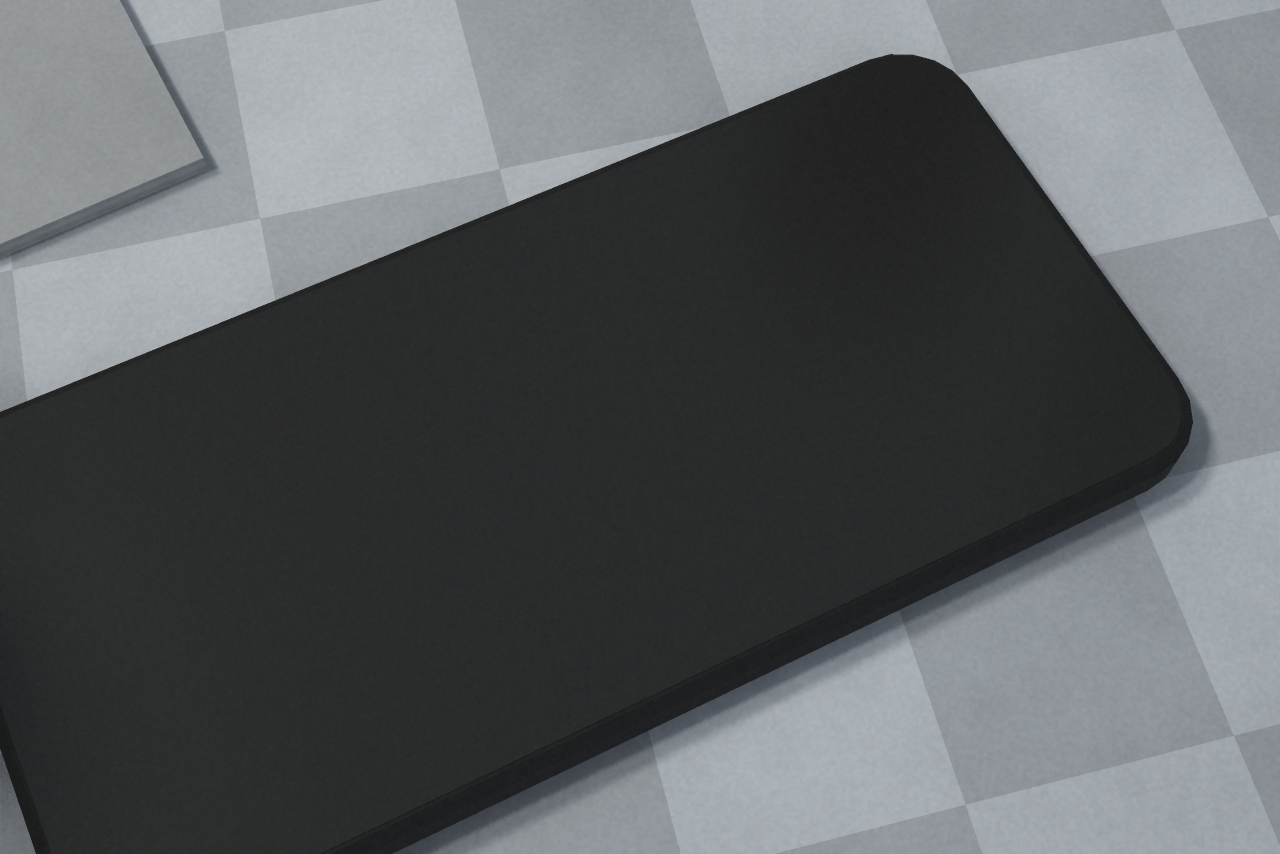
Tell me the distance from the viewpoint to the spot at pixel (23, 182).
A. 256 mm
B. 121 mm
A. 256 mm

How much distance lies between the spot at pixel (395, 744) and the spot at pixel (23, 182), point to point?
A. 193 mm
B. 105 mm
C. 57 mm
B. 105 mm

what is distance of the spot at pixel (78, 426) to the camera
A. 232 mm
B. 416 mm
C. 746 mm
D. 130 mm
A. 232 mm

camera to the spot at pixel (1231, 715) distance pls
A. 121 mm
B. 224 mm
B. 224 mm

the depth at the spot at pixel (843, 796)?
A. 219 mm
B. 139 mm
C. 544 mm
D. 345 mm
A. 219 mm

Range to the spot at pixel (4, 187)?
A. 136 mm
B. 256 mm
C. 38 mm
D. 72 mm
B. 256 mm

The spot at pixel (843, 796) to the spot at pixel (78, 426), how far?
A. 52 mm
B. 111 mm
B. 111 mm

